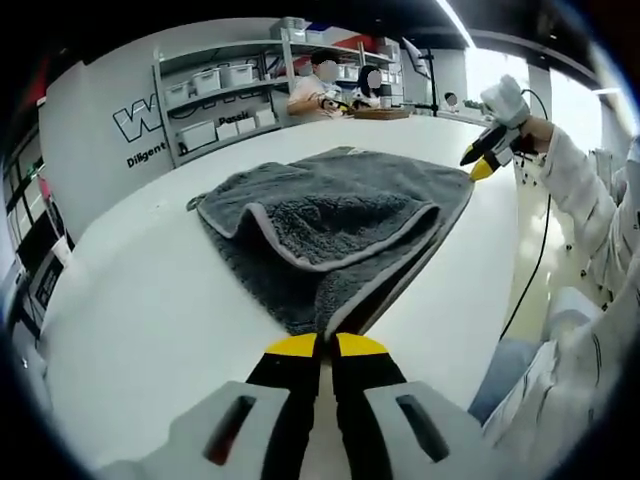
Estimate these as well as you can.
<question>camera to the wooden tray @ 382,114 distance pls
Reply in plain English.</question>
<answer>Estimated at 1113 mm.</answer>
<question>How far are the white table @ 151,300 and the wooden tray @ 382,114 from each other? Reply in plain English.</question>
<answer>Somewhere around 1386 mm.</answer>
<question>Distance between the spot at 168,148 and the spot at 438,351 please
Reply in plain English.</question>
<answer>It comes to 3258 mm.</answer>
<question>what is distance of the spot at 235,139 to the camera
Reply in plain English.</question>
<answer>About 2259 mm from the camera.</answer>
